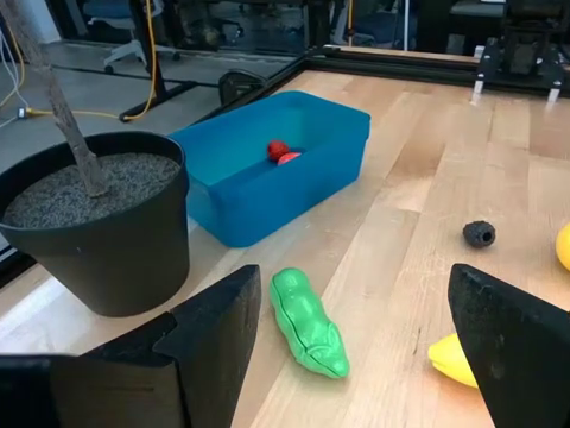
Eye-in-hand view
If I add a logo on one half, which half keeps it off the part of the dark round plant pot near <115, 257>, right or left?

right

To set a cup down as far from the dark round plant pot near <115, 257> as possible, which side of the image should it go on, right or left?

right

